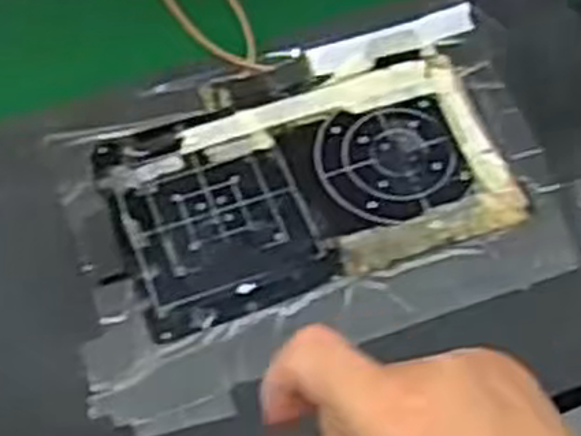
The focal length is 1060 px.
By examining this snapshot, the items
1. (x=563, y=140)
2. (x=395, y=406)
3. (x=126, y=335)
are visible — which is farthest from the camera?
(x=563, y=140)

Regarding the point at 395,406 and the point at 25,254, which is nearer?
the point at 395,406

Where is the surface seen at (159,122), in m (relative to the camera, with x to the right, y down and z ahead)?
(-0.074, -0.054, 0.597)

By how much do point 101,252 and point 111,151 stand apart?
0.213ft

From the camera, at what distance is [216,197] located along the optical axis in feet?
1.88

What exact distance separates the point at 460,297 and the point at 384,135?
0.11 metres

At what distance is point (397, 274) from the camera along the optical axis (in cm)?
54.4

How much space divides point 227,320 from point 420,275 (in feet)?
0.33

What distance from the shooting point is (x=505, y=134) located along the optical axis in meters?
0.59

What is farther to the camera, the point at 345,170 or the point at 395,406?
the point at 345,170

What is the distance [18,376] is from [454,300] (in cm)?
21.6

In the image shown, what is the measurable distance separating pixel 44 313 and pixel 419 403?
0.25 meters

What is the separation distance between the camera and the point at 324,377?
0.36 meters

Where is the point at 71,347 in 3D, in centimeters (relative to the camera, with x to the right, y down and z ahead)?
(-10.7, 6.3, 52.4)

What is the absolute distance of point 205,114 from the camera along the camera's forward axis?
59.7cm

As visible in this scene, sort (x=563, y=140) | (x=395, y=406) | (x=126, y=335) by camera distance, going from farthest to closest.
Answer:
(x=563, y=140)
(x=126, y=335)
(x=395, y=406)

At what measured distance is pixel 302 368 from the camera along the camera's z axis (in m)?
0.37

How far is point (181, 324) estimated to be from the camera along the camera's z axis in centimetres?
53.4

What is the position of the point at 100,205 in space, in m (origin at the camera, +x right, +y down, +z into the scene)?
(-0.101, -0.007, 0.568)

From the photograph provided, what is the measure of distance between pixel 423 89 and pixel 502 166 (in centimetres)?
6.5

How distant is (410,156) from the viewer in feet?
1.91

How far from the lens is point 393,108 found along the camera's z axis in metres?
0.59
